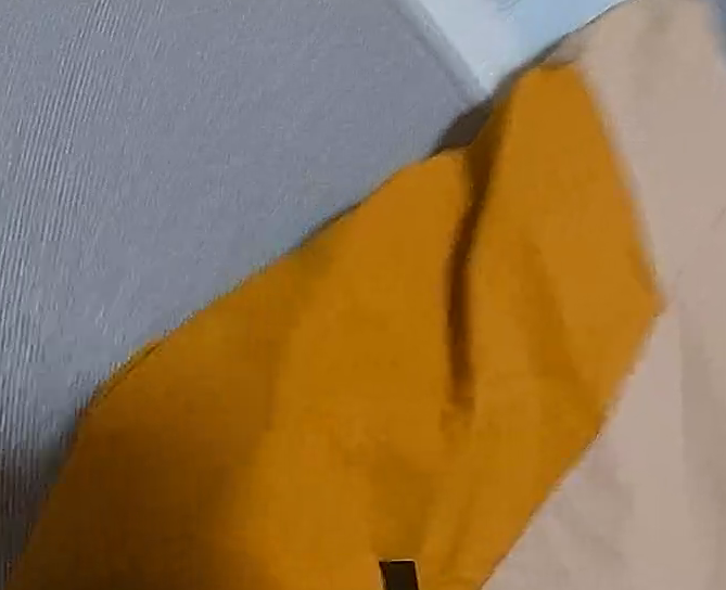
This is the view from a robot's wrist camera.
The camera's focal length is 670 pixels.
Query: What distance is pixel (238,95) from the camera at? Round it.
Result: About 17 cm from the camera.
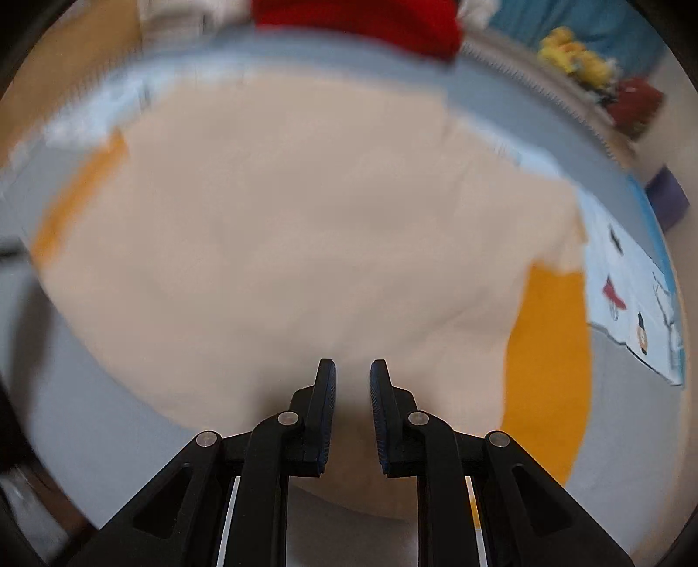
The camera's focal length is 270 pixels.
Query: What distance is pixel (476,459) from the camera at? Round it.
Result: About 6 cm from the camera.
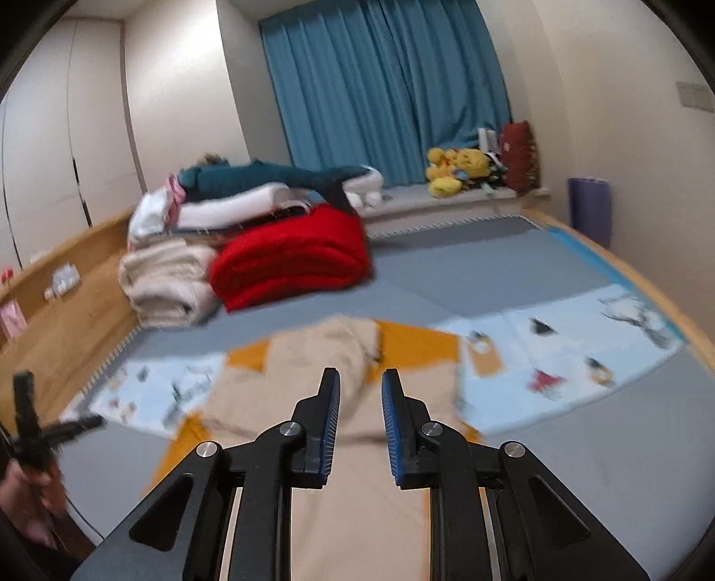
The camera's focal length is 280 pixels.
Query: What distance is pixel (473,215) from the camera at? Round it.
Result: About 128 cm from the camera.
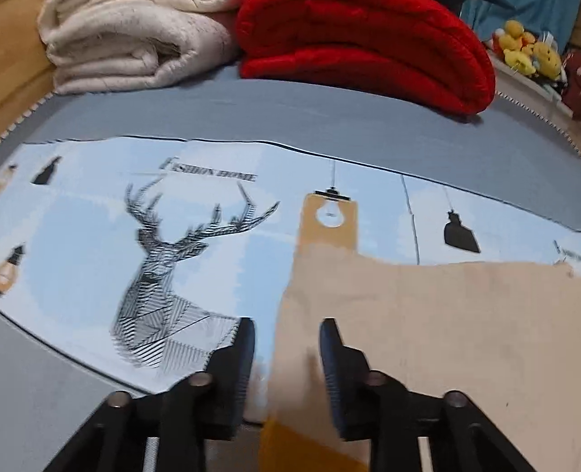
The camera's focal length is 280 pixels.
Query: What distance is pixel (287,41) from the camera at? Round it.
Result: About 43 cm from the camera.
